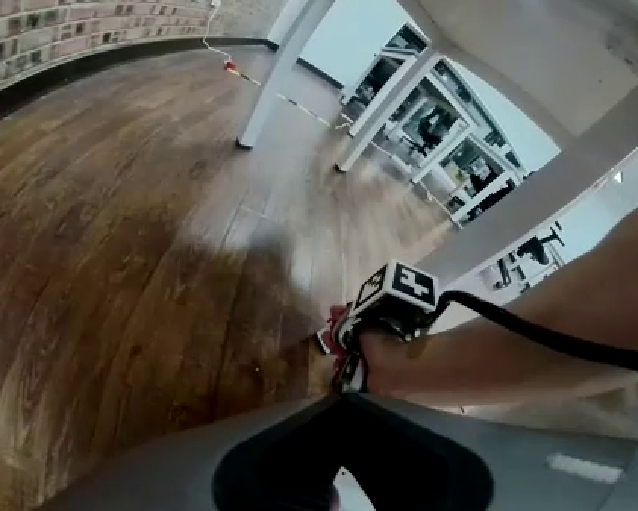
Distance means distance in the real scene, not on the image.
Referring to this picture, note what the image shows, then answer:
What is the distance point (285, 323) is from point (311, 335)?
0.063 m

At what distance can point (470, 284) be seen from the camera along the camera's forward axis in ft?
4.321

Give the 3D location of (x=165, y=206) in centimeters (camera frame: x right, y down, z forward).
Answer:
(-34.2, -11.4, 47.1)

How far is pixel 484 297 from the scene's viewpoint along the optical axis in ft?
4.456

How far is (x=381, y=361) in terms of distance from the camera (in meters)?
0.209

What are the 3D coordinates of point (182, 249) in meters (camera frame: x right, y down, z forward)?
(-0.276, -0.017, 0.437)

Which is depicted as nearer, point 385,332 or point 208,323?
point 385,332

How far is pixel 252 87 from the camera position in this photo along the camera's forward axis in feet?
4.152

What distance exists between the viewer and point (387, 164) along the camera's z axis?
5.884 feet

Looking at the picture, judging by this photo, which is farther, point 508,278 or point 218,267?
point 508,278

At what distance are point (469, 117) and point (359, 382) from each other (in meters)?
2.066

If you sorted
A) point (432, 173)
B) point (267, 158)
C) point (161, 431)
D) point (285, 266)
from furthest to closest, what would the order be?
point (432, 173)
point (267, 158)
point (285, 266)
point (161, 431)

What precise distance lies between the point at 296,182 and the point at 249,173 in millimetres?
178

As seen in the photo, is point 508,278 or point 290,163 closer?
point 290,163

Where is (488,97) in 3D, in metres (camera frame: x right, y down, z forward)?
(2.559, -2.569, 2.721)

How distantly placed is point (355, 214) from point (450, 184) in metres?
3.831

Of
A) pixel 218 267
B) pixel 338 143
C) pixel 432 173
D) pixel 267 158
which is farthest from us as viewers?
pixel 432 173

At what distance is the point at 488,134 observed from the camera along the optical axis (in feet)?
11.240

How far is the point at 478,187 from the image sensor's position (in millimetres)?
2278

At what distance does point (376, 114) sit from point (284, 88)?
1069 millimetres

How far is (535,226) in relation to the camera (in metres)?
0.193

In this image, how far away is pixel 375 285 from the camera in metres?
0.246

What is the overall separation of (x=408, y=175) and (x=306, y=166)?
1485 millimetres
